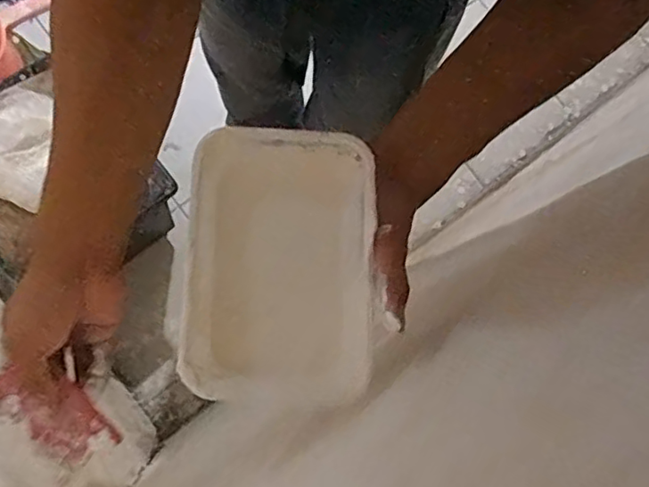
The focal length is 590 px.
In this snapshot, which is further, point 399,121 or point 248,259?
point 399,121

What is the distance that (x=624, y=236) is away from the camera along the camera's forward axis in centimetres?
37.1

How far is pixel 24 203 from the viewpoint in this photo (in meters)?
0.77

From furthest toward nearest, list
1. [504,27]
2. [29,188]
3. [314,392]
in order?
[29,188]
[504,27]
[314,392]

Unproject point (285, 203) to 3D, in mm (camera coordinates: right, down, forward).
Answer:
(-26, -27, 396)

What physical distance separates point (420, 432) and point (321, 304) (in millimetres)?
102

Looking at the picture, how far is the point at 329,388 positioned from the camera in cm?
37.3

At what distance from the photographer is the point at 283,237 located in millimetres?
396

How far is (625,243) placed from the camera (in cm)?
36.6

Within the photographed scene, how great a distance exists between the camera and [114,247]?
43.3 cm

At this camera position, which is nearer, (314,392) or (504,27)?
(314,392)

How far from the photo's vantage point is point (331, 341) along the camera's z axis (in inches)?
15.13

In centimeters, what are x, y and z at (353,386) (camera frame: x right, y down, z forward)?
(1.8, 9.1, 37.2)

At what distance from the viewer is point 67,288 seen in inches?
16.43

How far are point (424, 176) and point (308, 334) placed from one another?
0.457 ft

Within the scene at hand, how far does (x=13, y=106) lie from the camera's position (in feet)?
2.62

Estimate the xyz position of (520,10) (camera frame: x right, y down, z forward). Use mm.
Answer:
(138, -164, 413)

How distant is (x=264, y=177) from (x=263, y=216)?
2.6 cm

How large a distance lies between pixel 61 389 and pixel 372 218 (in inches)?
10.27

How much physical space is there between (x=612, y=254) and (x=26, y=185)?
0.71m

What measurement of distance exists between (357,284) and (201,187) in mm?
120

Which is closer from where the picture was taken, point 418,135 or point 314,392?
point 314,392

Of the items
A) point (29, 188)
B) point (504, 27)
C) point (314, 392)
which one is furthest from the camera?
point (29, 188)
